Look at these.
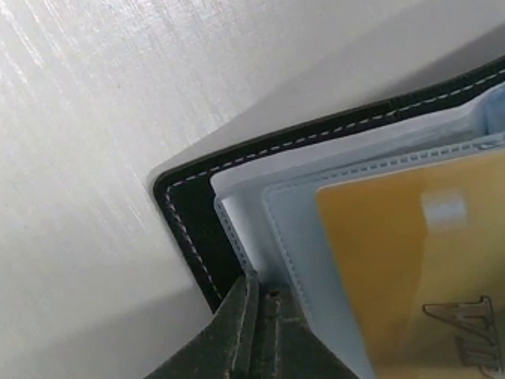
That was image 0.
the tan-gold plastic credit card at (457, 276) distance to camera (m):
0.13
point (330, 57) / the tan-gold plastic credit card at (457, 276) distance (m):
0.06
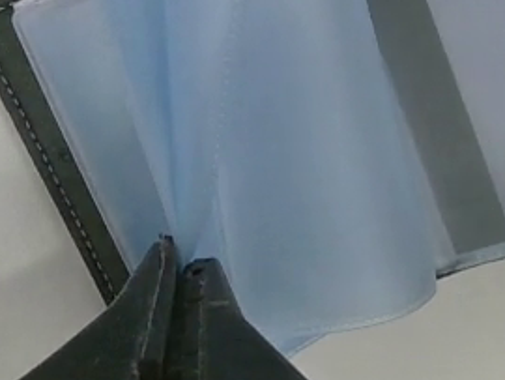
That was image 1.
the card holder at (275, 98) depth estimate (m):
0.14
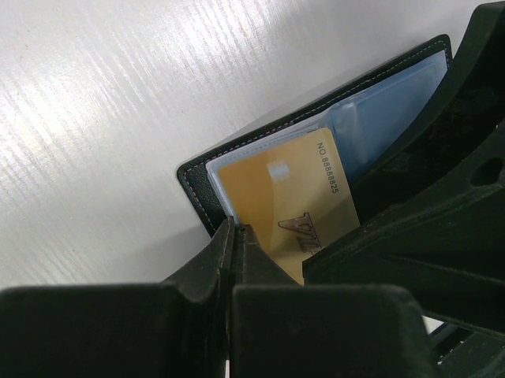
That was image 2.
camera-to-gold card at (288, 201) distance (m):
0.15
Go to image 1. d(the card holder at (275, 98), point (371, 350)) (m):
0.10
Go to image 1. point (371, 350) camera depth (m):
0.22
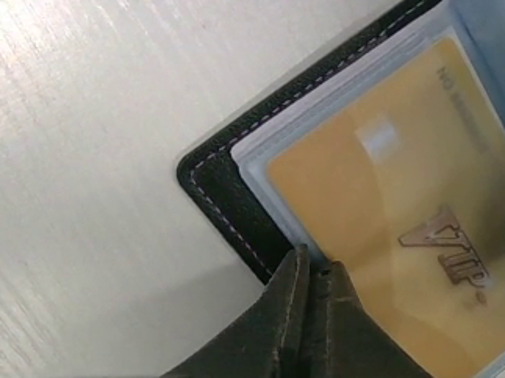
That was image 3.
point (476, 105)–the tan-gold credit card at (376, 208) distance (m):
0.04
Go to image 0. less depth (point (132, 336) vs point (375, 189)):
point (375, 189)
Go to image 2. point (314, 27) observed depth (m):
0.14
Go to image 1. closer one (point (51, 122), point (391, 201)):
point (391, 201)
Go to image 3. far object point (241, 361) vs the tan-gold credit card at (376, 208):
tan-gold credit card at (376, 208)
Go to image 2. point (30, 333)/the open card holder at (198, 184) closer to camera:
point (30, 333)
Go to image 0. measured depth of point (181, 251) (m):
0.14
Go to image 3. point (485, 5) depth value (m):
0.14
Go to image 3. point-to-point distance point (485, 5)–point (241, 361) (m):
0.10
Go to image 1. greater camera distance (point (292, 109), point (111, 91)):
point (111, 91)
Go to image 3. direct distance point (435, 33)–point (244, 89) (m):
0.05
